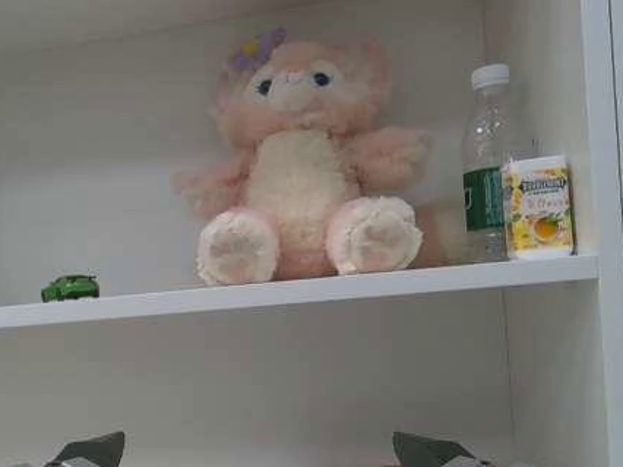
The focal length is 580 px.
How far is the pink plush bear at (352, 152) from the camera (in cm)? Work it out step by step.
True span ≈ 20.0 cm
Edge pixels: (223, 164), (428, 146)
Span in the image = √((428 - 223)² + (164 - 146)²) = 206 px
Depth = focal length · true span / span in the image = 580 · 20.0 / 206 = 56.3 cm
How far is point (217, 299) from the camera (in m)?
0.463
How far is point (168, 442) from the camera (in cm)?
72.7
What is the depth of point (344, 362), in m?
0.683
